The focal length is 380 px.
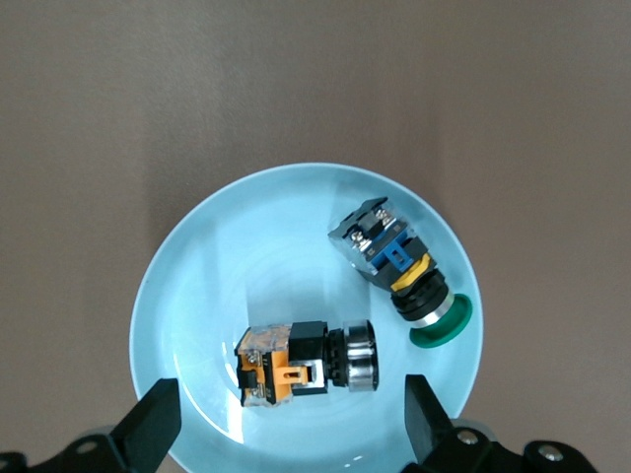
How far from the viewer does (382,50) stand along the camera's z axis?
8.21 inches

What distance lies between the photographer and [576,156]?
0.758 feet

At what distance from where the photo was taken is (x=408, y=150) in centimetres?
21.5

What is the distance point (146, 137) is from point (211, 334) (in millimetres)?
109

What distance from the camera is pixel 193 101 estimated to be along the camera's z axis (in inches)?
7.74

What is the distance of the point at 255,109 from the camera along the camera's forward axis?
20.2cm

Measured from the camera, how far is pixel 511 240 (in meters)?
0.23

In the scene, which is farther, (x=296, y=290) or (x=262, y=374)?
(x=296, y=290)

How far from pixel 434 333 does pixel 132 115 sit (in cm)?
19.0

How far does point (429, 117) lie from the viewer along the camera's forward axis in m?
0.22

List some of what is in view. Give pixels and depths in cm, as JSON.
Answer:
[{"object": "blue plate", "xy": [246, 257], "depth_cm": 20.5}, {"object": "orange switch", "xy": [295, 364], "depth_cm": 17.5}]

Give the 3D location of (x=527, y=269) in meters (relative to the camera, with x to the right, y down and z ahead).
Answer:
(0.128, 0.018, 0.232)

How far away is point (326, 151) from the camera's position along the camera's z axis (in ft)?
0.69

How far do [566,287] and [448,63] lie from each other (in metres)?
0.15

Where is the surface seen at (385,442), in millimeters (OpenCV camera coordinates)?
(40, 120, 225)

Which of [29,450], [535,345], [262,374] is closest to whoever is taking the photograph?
[262,374]

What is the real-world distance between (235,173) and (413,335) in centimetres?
12.9

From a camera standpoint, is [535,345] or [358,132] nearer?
[358,132]
